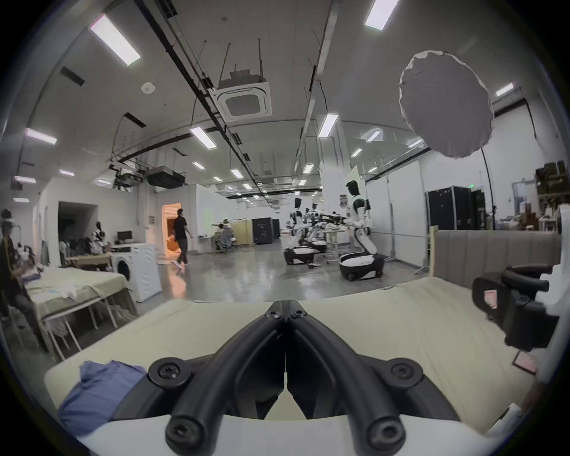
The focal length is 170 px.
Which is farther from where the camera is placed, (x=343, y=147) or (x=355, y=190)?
(x=343, y=147)

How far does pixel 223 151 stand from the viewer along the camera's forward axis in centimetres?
703.1

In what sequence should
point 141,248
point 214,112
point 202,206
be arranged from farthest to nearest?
1. point 202,206
2. point 214,112
3. point 141,248

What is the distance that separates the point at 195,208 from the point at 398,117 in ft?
30.827

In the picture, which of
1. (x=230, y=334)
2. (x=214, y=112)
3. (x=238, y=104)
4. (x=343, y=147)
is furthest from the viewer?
(x=343, y=147)

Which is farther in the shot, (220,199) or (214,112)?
(220,199)

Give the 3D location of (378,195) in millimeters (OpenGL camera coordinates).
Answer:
(2139, 762, -3456)

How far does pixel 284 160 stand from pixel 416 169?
7422 millimetres

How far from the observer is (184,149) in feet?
21.345

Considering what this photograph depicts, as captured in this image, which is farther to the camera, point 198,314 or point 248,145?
point 248,145

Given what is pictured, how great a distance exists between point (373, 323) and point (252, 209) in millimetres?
8318

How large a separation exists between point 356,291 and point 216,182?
29.299 ft

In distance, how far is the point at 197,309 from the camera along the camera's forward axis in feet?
2.882

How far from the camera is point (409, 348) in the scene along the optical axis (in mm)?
387

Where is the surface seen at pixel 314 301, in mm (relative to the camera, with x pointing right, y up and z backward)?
(178, -447, -965)

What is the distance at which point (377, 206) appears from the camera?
3.549 metres

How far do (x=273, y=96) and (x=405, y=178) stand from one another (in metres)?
4.603

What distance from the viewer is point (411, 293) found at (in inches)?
31.16

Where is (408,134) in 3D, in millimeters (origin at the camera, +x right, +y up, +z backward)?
(5991, 4591, -5953)

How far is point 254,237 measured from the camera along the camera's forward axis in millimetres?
8088

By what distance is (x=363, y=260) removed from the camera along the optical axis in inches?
91.48

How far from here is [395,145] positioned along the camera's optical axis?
6.821m

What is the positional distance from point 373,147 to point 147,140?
407.16 inches
